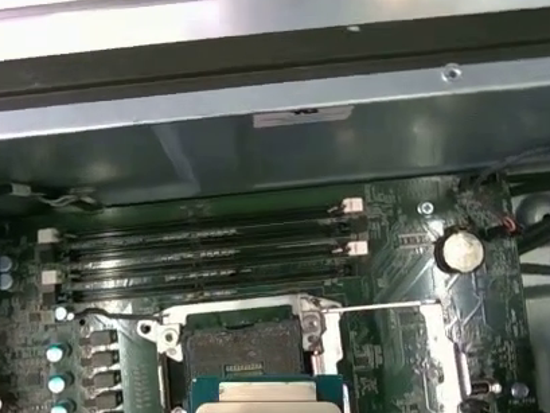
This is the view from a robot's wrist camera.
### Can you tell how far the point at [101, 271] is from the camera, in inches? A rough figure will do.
It's roughly 10 inches from the lens.

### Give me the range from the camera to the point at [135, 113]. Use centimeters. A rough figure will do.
Depth: 12 centimeters.

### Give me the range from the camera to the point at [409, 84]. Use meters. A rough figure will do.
The point at [409, 84] sits about 0.13 meters away.

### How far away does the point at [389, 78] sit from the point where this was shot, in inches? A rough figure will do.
Maybe 5 inches.

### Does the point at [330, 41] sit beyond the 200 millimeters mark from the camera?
no

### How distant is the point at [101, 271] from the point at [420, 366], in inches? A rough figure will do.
Around 7 inches.

